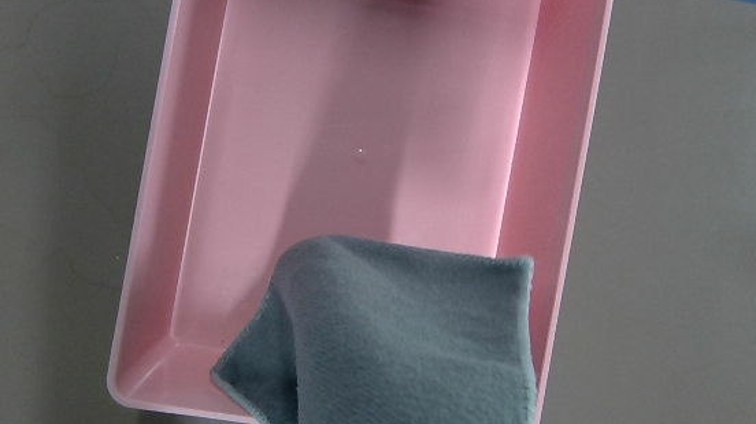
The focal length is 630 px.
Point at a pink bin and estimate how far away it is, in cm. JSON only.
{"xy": [386, 38], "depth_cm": 45.4}
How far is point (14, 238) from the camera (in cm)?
43.6
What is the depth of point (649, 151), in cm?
47.7
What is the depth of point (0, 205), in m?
0.435
